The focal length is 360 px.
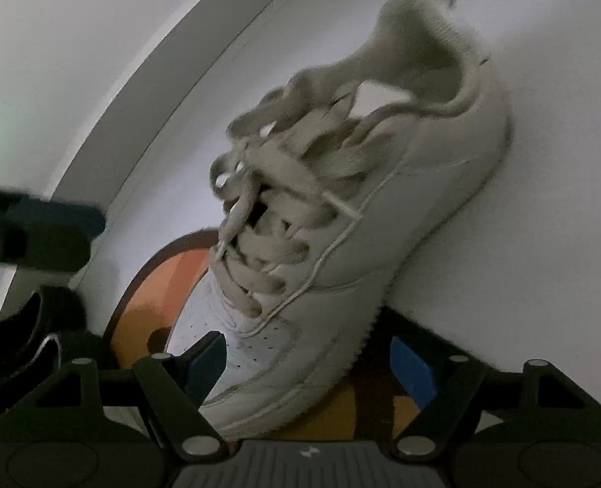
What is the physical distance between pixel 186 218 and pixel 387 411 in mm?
233

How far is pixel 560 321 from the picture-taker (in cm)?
14.7

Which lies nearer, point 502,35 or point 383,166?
point 383,166

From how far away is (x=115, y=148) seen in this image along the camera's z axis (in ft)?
1.286

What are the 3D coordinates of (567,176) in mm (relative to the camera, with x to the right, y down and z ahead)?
(156, -41, 170)

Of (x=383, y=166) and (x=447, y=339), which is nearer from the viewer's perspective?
(x=383, y=166)

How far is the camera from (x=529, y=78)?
20.6 centimetres

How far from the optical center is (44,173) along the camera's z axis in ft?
1.159

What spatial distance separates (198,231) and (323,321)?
0.183 meters

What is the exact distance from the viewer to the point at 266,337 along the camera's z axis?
14.9cm

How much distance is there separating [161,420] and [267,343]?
90mm

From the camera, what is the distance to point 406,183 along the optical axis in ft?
0.433

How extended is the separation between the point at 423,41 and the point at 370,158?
0.297 ft

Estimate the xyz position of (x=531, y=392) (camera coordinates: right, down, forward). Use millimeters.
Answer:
(52, 33, 66)

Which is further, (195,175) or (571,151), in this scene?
(195,175)

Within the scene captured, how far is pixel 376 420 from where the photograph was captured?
0.172 metres

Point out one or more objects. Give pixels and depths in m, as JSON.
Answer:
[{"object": "orange-and-brown mat", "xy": [152, 293], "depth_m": 0.300}, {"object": "plain sneaker", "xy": [349, 225], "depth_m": 0.130}]

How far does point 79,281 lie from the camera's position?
39.0 centimetres
